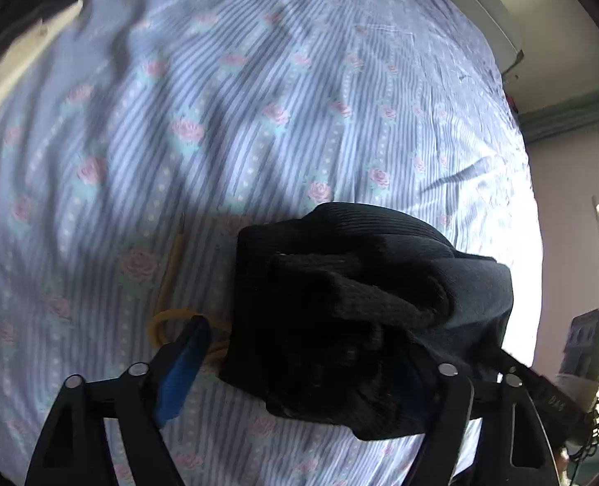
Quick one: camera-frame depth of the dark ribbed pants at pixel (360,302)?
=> The dark ribbed pants at pixel (360,302) sit about 83 mm away.
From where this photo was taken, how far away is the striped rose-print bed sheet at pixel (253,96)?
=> 166 mm from the camera.
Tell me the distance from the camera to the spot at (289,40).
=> I'd say 190 mm.
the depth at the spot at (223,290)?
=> Looks like 144 mm.
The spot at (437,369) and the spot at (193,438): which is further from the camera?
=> The spot at (193,438) sits farther back.
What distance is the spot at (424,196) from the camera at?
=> 240 mm from the camera.
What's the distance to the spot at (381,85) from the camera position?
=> 237 mm from the camera.
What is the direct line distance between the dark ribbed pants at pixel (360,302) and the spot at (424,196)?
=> Around 205 mm.
